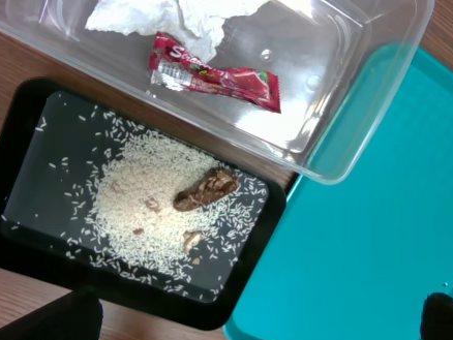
does the teal tray @ x=389, y=238 fall within 30 in of gripper tips
Answer:
yes
